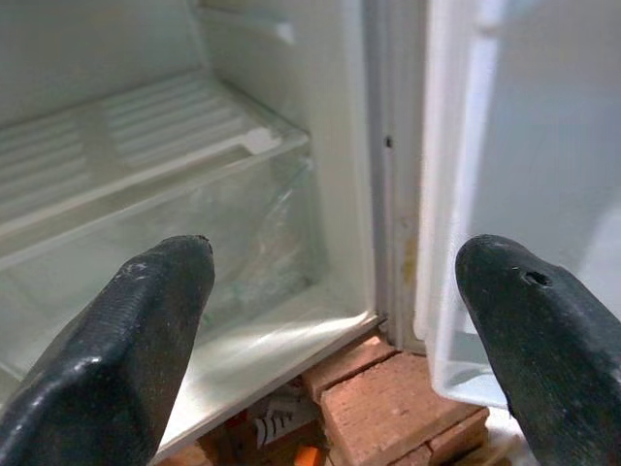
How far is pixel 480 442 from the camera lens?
55.3 centimetres

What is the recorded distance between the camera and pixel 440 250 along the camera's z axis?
0.273 m

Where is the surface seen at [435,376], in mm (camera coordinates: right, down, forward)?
(112, 131, 361)

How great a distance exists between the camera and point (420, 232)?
0.302 metres

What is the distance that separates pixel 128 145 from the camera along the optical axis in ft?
1.303

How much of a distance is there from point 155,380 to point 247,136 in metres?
0.339

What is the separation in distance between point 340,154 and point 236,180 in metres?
0.105

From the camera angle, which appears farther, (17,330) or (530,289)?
(17,330)

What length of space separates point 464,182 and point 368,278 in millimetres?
246

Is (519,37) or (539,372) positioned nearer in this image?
(539,372)

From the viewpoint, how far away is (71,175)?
367 mm

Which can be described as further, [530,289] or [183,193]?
[183,193]

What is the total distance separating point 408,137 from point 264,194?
0.180 metres

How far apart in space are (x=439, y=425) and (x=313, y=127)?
1.226ft

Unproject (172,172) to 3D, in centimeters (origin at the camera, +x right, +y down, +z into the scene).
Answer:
(-12.6, -5.4, 35.8)

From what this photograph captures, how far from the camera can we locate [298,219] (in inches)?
18.77

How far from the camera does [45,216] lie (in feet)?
1.075

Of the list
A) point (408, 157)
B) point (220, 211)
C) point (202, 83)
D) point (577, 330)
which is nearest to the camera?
point (577, 330)

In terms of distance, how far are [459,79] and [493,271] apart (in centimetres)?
13.8

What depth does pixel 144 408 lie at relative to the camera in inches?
2.51

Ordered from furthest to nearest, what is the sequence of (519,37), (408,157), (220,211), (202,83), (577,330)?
(202,83) > (220,211) > (408,157) > (519,37) > (577,330)

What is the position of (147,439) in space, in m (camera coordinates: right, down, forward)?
(-0.027, 0.034, 0.066)

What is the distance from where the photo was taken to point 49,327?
1.246 feet
